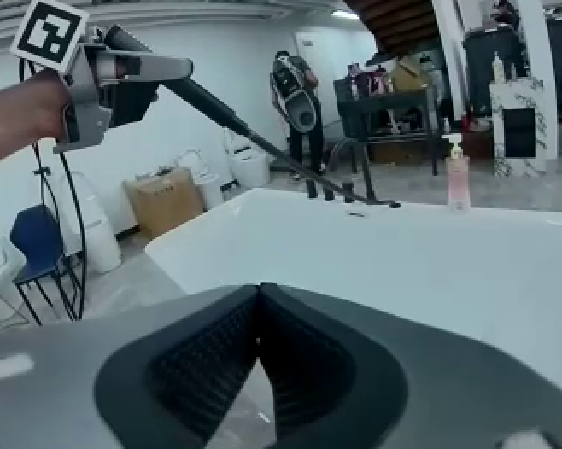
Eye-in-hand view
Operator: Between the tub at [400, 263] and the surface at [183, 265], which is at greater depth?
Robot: The more distant is the surface at [183, 265].
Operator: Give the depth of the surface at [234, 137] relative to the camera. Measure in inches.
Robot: 138.6 in.
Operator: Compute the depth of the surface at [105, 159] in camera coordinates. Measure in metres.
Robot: 2.502 m or so.
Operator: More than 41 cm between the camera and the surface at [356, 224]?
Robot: yes
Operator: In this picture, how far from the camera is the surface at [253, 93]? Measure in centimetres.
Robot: Looks like 362.7 cm.
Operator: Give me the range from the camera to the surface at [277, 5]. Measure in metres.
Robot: Somewhere near 3.104 m.
